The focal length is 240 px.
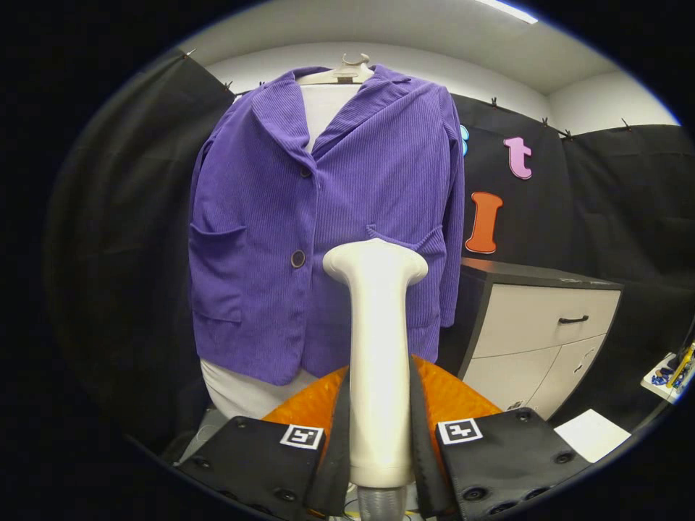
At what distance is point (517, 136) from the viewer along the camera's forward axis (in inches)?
34.43

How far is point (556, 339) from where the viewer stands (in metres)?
0.335

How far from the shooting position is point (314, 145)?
29.3 centimetres

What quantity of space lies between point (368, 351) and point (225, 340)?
11.72 inches

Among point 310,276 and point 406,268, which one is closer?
point 406,268

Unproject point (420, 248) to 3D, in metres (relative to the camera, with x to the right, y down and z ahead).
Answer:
(0.089, -0.017, 0.283)

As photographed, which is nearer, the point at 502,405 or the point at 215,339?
the point at 215,339

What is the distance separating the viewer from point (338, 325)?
0.928ft

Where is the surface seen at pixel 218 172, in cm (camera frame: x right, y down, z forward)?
(-20.5, -15.5, 30.4)

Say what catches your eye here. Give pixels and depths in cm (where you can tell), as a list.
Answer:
- hanger (345, 71)
- white sheet (592, 433)
- garment steamer (376, 339): 12.4 cm
- purple corduroy jacket (318, 217): 28.3 cm

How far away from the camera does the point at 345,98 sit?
1.015ft

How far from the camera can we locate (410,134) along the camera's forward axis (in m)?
0.298

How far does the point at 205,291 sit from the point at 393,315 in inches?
11.70

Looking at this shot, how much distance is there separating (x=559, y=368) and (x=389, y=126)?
0.746 meters

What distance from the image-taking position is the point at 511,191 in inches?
35.79

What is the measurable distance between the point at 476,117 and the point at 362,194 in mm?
1180

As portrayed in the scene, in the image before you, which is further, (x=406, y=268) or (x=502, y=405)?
(x=502, y=405)

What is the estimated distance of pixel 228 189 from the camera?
305 millimetres
